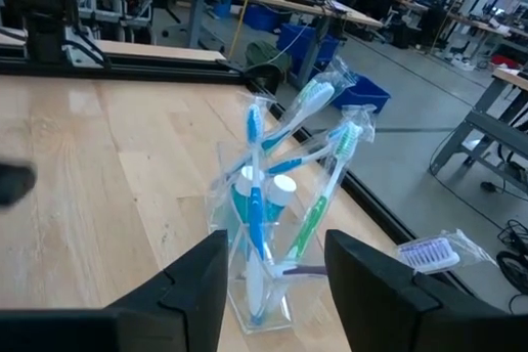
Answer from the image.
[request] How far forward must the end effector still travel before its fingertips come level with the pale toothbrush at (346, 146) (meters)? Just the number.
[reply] 0.171
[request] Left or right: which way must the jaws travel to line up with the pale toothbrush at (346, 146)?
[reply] right
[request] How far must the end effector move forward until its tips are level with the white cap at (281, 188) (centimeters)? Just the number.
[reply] 18.2
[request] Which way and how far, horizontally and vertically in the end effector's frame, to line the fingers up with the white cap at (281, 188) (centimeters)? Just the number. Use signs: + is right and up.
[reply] (2.3, -5.2)
